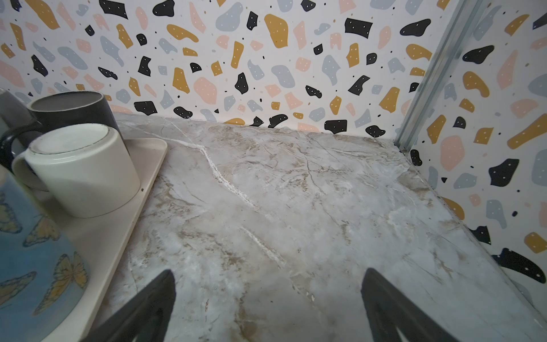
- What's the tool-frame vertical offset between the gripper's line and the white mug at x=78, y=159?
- Up 8 mm.
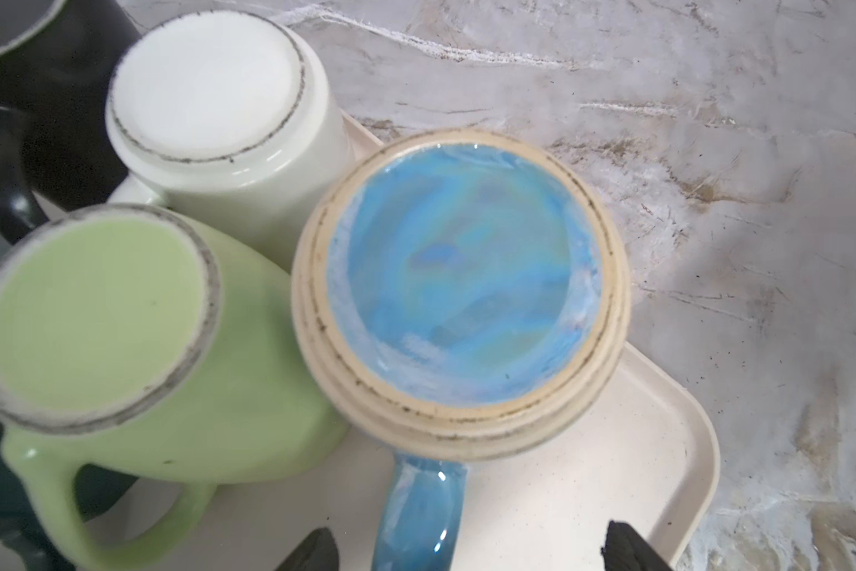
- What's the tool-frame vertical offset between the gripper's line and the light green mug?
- Up 42 mm.
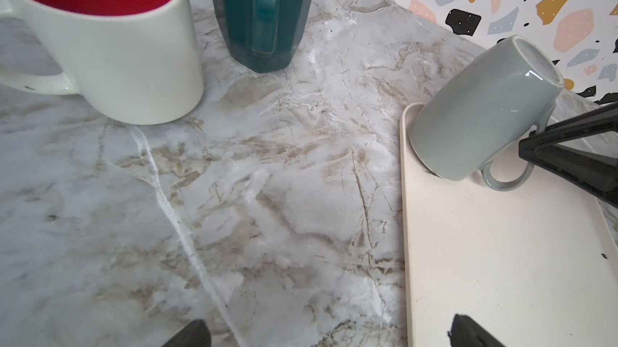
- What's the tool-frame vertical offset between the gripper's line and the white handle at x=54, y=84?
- Up 75 mm.
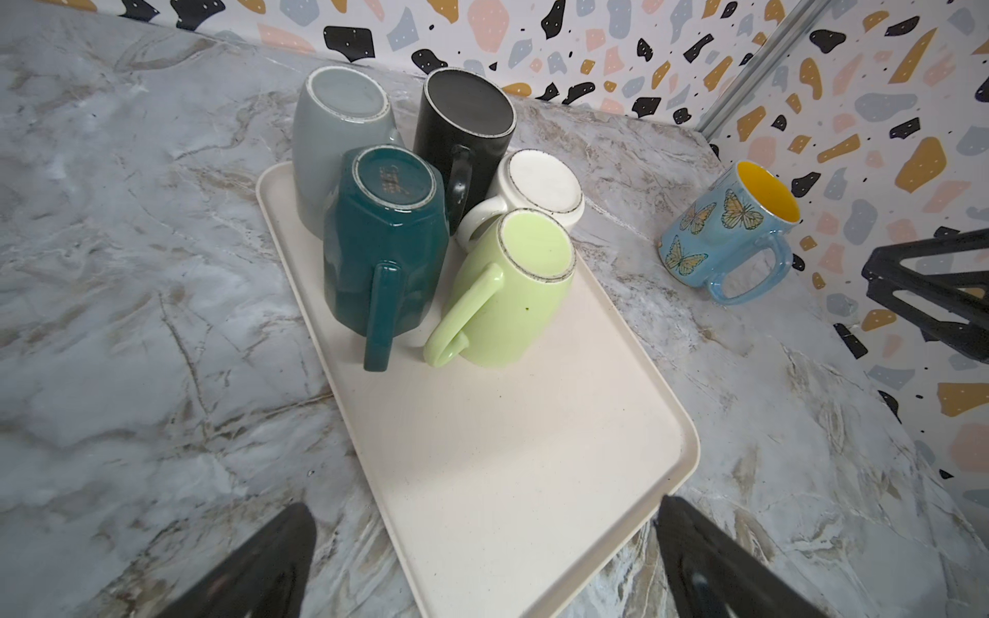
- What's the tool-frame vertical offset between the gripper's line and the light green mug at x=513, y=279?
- Up 13 mm.
